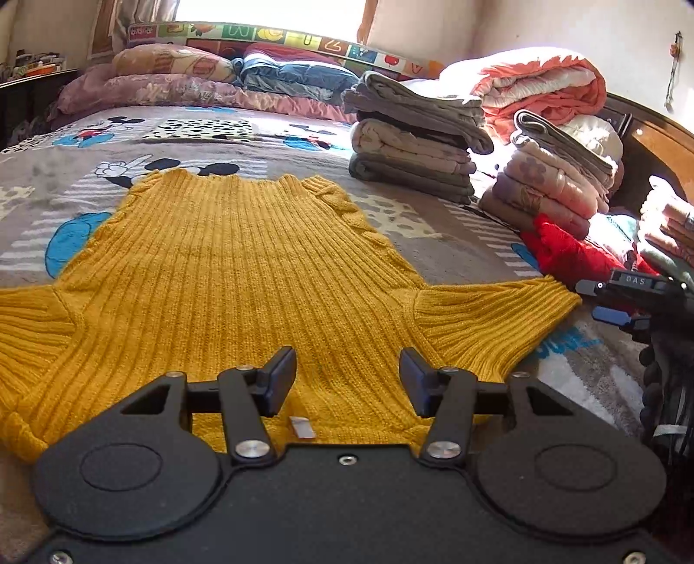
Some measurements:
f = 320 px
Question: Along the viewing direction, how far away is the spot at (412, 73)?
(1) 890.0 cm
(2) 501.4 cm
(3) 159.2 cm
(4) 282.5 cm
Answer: (3)

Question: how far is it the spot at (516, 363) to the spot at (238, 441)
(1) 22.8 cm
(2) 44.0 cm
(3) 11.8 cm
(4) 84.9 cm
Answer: (1)

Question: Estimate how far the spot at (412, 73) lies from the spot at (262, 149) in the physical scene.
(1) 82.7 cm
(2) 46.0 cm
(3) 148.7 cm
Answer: (3)

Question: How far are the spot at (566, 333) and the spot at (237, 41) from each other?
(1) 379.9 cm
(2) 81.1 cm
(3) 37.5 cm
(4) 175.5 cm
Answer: (4)

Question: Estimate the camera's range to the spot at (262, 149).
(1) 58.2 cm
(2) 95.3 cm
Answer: (1)

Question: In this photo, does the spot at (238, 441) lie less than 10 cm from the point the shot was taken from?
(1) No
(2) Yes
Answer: (2)

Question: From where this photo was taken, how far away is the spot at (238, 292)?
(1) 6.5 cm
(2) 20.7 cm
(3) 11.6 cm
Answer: (2)

